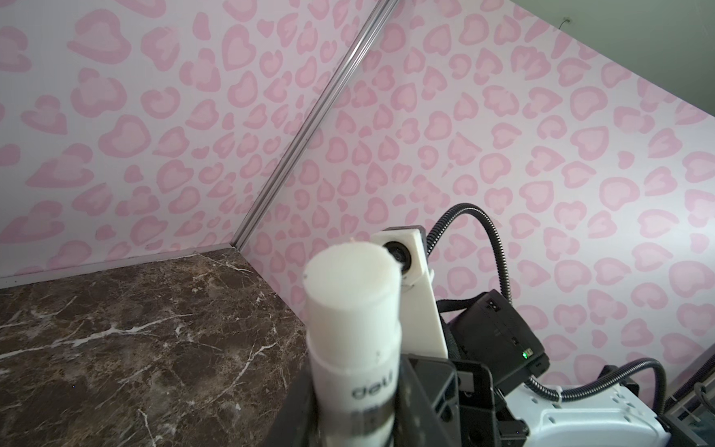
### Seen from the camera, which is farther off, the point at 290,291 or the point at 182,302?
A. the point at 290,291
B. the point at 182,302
A

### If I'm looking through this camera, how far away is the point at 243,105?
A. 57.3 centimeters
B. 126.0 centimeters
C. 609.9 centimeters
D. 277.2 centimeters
A

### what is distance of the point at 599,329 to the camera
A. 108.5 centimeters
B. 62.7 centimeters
B

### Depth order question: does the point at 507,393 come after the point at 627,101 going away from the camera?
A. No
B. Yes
A

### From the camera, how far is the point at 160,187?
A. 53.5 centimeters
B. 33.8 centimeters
A

